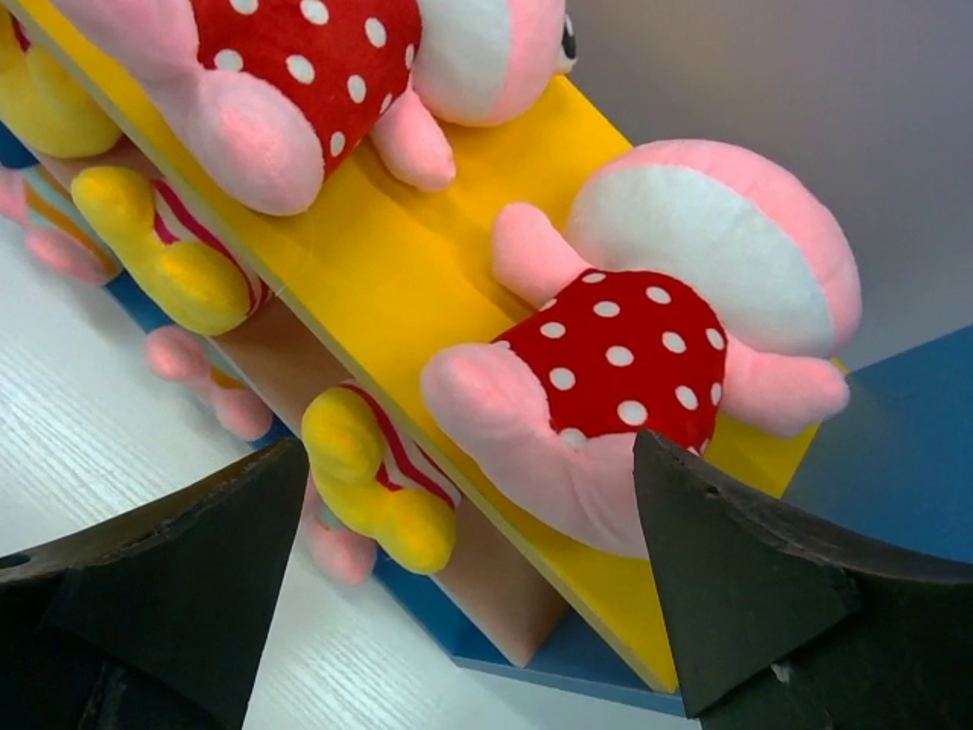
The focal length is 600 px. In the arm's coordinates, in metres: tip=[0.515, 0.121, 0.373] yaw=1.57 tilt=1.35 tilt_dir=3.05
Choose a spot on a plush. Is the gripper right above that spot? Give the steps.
Plush: pixel (694, 292)
Spot straight below the gripper: (302, 592)
Offset right in the image ≈ 0.087 m
Offset up in the image ≈ 0.070 m
Image right, in the arm's axes = (cos(yaw), sin(yaw)) = (cos(1.57), sin(1.57)) = (0.001, 1.000)
Image up, in the arm's axes = (-sin(yaw), cos(yaw)) = (-1.000, 0.001)
Move = offset right × image right + offset up × image up = 0.087 × (0.001, 1.000) + 0.070 × (-1.000, 0.001) = (-0.070, 0.087) m
New position = tip + move = (0.515, 0.121) + (-0.070, 0.087) = (0.445, 0.208) m
Length of the move = √((-0.070)² + 0.087²) = 0.112 m
Lined up (within 0.02 m)? 0.112 ≥ 0.02, so no
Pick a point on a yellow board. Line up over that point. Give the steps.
Yellow board: pixel (383, 269)
Spot straight below the gripper: (302, 592)
Offset right in the image ≈ -0.013 m (as if seen from straight overhead; perspective puts the point's pixel right of the landing spot)
Offset up in the image ≈ 0.093 m
Image right, in the arm's axes = (cos(yaw), sin(yaw)) = (cos(1.57), sin(1.57)) = (0.001, 1.000)
Image up, in the arm's axes = (-sin(yaw), cos(yaw)) = (-1.000, 0.001)
Move = offset right × image right + offset up × image up = -0.013 × (0.001, 1.000) + 0.093 × (-1.000, 0.001) = (-0.093, -0.013) m
New position = tip + move = (0.515, 0.121) + (-0.093, -0.013) = (0.422, 0.108) m
Length of the move = √((-0.093)² + (-0.013)²) = 0.094 m
Already lined up (within 0.02 m)? 0.094 ≥ 0.02, so no
